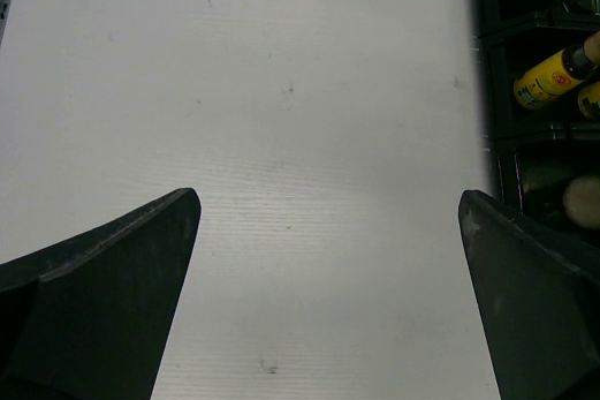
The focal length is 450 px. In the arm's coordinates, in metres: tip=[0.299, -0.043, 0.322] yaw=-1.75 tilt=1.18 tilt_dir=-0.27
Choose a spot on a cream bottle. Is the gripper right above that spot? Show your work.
Cream bottle: at (589, 203)
Going straight down, the gripper lands at: (277, 250)
Offset right in the image ≈ 0.315 m
Offset up in the image ≈ 0.048 m
Image right, in the arm's axes = (cos(yaw), sin(yaw)) = (cos(-1.75), sin(-1.75)) = (-0.178, -0.984)
Image up, in the arm's axes = (-sin(yaw), cos(yaw)) = (0.984, -0.178)
Move = offset right × image right + offset up × image up = 0.315 × (-0.178, -0.984) + 0.048 × (0.984, -0.178) = (-0.009, -0.319) m
Goal = tip + move = (0.299, -0.043) + (-0.009, -0.319) = (0.290, -0.362) m
Length of the move = √((-0.009)² + (-0.319)²) = 0.319 m
Lined up (within 0.02 m)? 0.319 ≥ 0.02, so no
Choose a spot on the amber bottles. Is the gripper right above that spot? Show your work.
Amber bottles: at (563, 69)
Going straight down, the gripper lands at: (277, 250)
Offset right in the image ≈ 0.259 m
Offset up in the image ≈ 0.166 m
Image right, in the arm's axes = (cos(yaw), sin(yaw)) = (cos(-1.75), sin(-1.75)) = (-0.178, -0.984)
Image up, in the arm's axes = (-sin(yaw), cos(yaw)) = (0.984, -0.178)
Move = offset right × image right + offset up × image up = 0.259 × (-0.178, -0.984) + 0.166 × (0.984, -0.178) = (0.117, -0.284) m
Goal = tip + move = (0.299, -0.043) + (0.117, -0.284) = (0.416, -0.327) m
Length of the move = √(0.117² + (-0.284)²) = 0.307 m
Lined up (within 0.02 m)? 0.307 ≥ 0.02, so no
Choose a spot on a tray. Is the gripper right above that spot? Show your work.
Tray: at (483, 30)
Going straight down, the gripper lands at: (277, 250)
Offset right in the image ≈ 0.214 m
Offset up in the image ≈ 0.238 m
Image right, in the arm's axes = (cos(yaw), sin(yaw)) = (cos(-1.75), sin(-1.75)) = (-0.178, -0.984)
Image up, in the arm's axes = (-sin(yaw), cos(yaw)) = (0.984, -0.178)
Move = offset right × image right + offset up × image up = 0.214 × (-0.178, -0.984) + 0.238 × (0.984, -0.178) = (0.196, -0.253) m
Goal = tip + move = (0.299, -0.043) + (0.196, -0.253) = (0.495, -0.296) m
Length of the move = √(0.196² + (-0.253)²) = 0.320 m
Lined up (within 0.02 m)? 0.320 ≥ 0.02, so no
